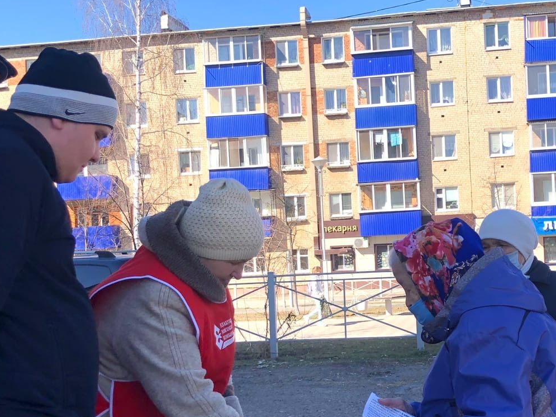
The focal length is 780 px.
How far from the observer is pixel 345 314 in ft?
43.4

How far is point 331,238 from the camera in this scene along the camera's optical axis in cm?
3899

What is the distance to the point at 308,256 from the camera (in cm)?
3992

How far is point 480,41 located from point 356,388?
32272mm

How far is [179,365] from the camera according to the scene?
2.19m

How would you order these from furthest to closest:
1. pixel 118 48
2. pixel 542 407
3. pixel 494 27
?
1. pixel 494 27
2. pixel 118 48
3. pixel 542 407

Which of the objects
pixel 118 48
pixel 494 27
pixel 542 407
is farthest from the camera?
pixel 494 27

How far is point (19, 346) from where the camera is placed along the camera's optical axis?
1.81m

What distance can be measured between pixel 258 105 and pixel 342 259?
28.9 ft

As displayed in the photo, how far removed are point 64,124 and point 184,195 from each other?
3940cm

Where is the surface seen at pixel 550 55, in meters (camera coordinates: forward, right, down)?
(37.01, 13.12, -7.37)

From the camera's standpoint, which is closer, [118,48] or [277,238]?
[118,48]

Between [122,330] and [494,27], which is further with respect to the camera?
[494,27]

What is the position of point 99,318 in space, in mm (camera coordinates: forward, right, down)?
(2283, -509, 317)

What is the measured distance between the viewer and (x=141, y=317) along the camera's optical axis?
7.28 ft

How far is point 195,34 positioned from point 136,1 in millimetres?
15246

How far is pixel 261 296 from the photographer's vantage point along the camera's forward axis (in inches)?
554

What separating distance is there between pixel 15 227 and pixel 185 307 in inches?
24.9

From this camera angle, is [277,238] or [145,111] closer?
[145,111]

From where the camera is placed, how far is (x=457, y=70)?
38.4 meters

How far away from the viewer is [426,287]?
89.8 inches

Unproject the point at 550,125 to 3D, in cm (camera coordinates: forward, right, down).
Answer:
(3727, 1325, -406)

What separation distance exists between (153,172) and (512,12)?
19952mm
